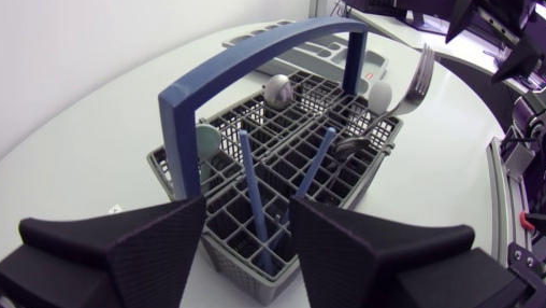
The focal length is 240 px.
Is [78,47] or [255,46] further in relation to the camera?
[78,47]

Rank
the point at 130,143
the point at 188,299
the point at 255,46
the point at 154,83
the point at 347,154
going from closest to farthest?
the point at 255,46 → the point at 347,154 → the point at 188,299 → the point at 130,143 → the point at 154,83

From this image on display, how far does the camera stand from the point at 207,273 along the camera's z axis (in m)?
0.235

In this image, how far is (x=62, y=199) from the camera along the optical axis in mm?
268

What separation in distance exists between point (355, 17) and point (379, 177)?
1207 millimetres

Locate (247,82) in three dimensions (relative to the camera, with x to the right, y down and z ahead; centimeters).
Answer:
(-5.4, -15.5, 51.1)

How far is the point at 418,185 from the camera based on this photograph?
330mm

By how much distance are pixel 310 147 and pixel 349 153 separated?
34 millimetres

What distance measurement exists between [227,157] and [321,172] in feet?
0.247

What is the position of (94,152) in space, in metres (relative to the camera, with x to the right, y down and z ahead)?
(-0.309, 0.002, 0.341)

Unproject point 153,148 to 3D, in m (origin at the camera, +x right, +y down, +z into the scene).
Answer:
(-0.192, -0.008, 0.359)

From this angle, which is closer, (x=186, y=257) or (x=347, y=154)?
(x=186, y=257)

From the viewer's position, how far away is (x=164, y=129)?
10.8cm

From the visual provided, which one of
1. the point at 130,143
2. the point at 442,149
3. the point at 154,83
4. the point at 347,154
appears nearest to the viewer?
the point at 347,154

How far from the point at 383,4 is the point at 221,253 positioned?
59.89 inches

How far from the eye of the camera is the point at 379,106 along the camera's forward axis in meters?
0.237

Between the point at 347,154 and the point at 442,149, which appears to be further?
the point at 442,149

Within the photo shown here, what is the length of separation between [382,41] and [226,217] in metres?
0.918

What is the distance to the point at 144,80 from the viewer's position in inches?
20.16

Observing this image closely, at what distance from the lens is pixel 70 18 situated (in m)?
0.345

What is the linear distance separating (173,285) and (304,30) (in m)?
0.146

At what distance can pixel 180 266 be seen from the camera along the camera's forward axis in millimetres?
82

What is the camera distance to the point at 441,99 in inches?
20.58
